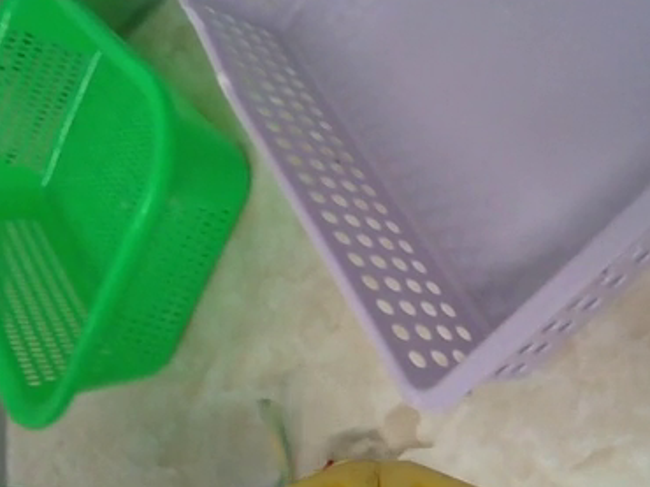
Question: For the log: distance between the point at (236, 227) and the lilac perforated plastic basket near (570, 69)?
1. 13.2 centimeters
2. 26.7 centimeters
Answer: 2

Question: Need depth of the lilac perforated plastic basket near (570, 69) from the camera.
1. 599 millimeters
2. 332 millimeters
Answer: 2

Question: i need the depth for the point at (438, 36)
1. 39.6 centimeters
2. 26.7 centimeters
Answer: 1

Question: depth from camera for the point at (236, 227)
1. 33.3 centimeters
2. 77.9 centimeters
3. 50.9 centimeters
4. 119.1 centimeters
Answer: 3

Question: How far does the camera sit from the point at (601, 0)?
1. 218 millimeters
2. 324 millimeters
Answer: 2

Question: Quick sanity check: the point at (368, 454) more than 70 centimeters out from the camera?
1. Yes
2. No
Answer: 2

